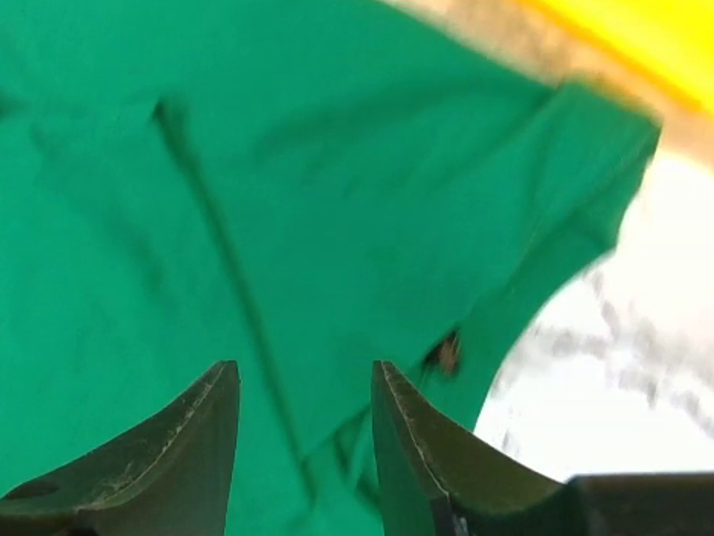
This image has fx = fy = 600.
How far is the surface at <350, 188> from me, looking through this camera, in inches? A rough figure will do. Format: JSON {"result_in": 9}
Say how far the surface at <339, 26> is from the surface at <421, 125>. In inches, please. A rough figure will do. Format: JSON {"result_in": 2}
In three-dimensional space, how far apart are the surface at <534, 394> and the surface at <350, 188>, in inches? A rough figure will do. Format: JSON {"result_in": 4}
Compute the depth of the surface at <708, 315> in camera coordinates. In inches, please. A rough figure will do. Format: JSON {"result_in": 9}
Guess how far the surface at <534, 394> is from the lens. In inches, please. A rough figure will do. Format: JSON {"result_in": 9}
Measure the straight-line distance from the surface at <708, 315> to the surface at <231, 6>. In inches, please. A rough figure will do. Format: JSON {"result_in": 8}
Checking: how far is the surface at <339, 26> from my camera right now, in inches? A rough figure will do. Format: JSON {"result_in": 8}
